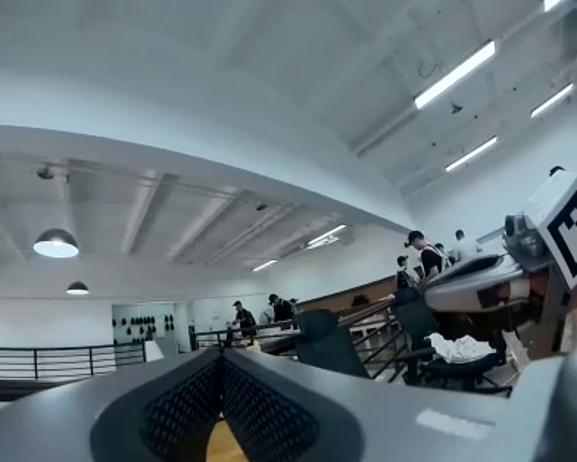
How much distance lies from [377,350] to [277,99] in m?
3.077

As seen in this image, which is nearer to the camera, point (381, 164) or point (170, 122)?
point (170, 122)

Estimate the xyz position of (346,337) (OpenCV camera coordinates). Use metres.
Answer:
(0.392, 0.660, 1.355)

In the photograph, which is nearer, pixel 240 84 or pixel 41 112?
pixel 41 112

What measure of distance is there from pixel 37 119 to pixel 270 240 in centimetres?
622.6

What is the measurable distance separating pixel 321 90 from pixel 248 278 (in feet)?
17.898

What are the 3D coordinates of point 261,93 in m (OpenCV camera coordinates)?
(-0.251, -1.684, 2.498)

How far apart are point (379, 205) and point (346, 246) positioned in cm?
340.3

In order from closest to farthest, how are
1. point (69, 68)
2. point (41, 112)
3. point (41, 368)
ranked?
point (41, 112)
point (69, 68)
point (41, 368)

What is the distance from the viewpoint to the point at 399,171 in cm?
511.2

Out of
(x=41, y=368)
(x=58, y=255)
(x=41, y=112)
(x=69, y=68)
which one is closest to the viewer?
(x=41, y=112)

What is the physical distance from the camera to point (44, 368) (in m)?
2.609

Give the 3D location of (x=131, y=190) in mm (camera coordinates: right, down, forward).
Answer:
(-2719, -777, 3241)

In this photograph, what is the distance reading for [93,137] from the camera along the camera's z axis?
31.90 inches

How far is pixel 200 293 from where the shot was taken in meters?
6.381

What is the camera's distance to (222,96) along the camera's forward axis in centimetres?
187.0

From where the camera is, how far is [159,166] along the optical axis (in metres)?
1.197

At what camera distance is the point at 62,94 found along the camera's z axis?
2.426 feet

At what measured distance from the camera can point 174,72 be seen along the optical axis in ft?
5.093

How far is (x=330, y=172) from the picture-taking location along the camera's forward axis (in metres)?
2.709

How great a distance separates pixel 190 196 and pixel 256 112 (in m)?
2.542

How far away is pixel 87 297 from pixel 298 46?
697.0 cm

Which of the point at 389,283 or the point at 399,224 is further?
the point at 389,283
